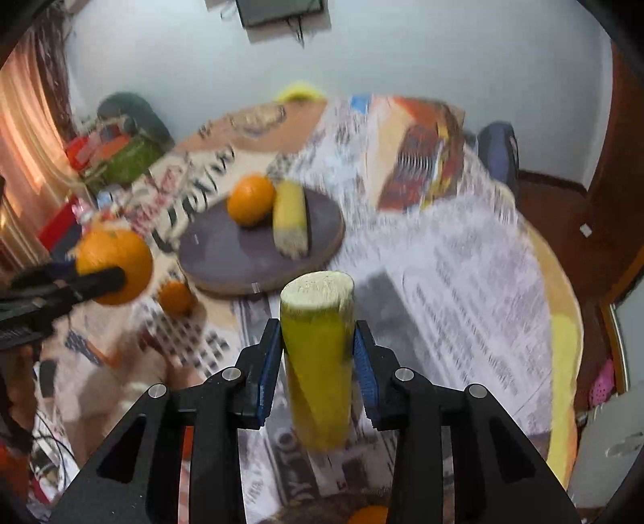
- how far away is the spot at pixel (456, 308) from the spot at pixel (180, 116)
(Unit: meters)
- Roughly 1.683 meters in a straight line.
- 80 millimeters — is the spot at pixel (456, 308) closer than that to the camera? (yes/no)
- No
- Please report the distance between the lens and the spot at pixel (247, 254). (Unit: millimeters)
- I'd say 267 millimeters.
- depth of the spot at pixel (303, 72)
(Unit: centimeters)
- Maybe 97.2 centimeters.
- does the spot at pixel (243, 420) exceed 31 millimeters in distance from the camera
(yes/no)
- Yes
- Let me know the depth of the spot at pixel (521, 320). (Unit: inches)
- Around 6.5 inches.
